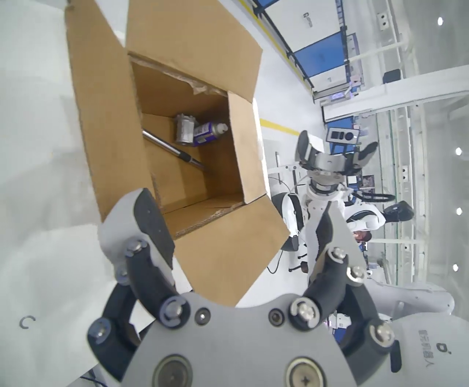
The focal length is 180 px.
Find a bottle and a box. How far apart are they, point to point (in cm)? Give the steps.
Bottle: pixel (207, 132), depth ≈ 40.7 cm
Box: pixel (189, 58), depth ≈ 25.5 cm
Gap in the image plane ≈ 6.0 cm
Depth gap = 40.7 − 25.5 = 15.2 cm
Total distance = √(gap in the image plane² + depth gap²) = √(6.0² + 15.2²) = 16.3 cm
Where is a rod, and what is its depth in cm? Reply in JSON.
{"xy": [184, 156], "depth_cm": 42.6}
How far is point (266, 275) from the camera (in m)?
2.130
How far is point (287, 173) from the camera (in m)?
2.944
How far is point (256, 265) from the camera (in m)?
0.304
